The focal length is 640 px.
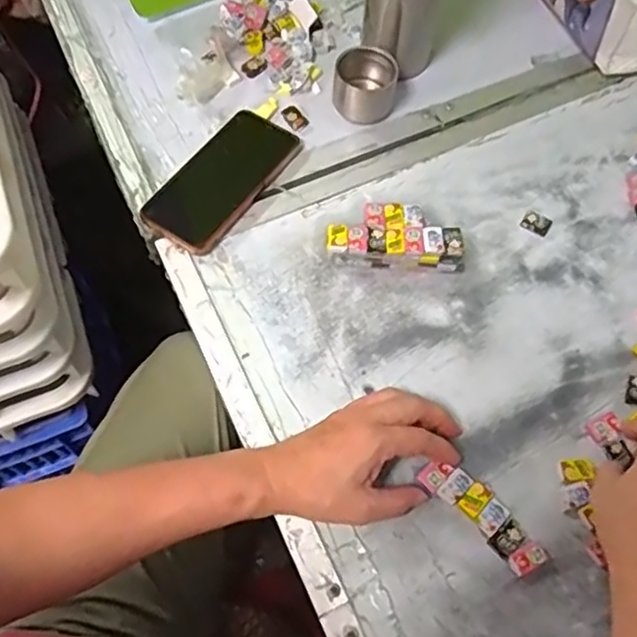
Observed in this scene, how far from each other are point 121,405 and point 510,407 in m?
0.354

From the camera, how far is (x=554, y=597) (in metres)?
0.466

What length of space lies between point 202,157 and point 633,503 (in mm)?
482

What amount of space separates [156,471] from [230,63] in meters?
0.458

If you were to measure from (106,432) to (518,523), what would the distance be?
0.365 metres

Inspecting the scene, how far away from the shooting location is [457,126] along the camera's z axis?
2.188 feet

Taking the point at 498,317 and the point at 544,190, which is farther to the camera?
the point at 544,190

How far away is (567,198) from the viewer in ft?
2.061

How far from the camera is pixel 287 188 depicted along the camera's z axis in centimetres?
63.3

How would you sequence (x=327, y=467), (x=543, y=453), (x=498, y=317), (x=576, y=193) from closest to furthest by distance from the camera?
1. (x=327, y=467)
2. (x=543, y=453)
3. (x=498, y=317)
4. (x=576, y=193)

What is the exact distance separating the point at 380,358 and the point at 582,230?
0.238 metres

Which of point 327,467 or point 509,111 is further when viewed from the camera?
point 509,111

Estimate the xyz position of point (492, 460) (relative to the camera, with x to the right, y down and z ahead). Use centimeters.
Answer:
(14.0, 11.4, 51.5)

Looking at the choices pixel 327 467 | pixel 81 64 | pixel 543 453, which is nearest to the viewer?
pixel 327 467

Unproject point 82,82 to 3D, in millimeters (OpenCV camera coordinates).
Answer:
(-254, -253, 688)

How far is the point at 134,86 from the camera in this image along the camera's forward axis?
2.255 ft

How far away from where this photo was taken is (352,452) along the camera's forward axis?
1.515ft

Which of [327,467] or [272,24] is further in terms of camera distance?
[272,24]

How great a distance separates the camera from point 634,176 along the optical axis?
2.087 ft

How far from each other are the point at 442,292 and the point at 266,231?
0.176m

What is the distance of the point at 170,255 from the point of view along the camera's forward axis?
0.599 meters

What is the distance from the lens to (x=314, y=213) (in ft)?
2.045

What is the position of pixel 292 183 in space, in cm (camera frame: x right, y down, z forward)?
(-2.6, -13.5, 63.7)
